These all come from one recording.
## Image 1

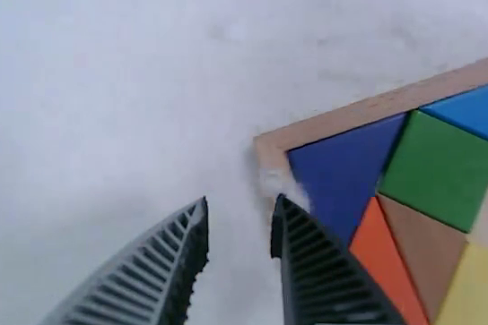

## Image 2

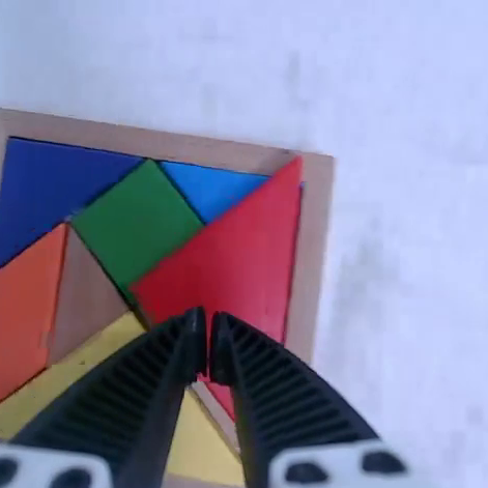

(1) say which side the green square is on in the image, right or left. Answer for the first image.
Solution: Right.
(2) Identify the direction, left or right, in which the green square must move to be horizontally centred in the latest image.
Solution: Right.
